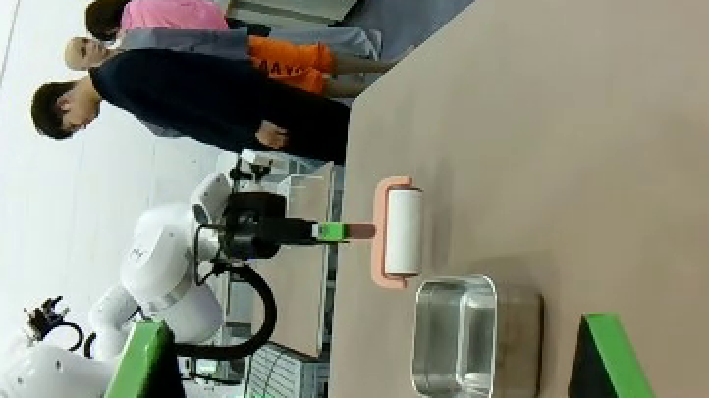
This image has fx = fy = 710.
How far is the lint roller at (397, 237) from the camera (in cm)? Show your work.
True size ~ 13.6 cm
Edge pixels: (395, 289), (400, 177)
Apparent size = sqrt((400 - 395)**2 + (289 - 177)**2) = 112 px
Depth = focal length * true size / apparent size = 710 * 13.6 / 112 = 86.2 cm
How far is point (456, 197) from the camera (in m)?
0.848
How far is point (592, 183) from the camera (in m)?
0.596
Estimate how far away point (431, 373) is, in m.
0.753
